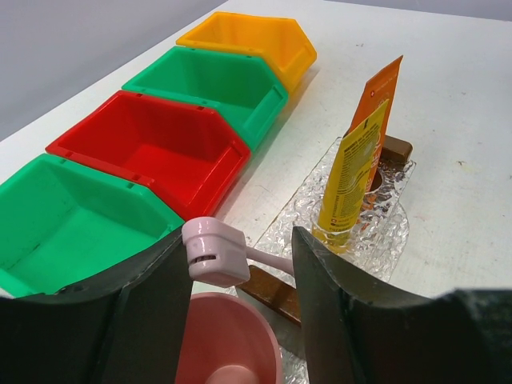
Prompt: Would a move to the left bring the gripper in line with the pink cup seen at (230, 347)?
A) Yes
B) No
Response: A

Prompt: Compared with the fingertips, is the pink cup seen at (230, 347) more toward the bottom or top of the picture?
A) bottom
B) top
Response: A

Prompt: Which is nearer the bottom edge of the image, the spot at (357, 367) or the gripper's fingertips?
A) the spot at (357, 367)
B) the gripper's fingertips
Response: A

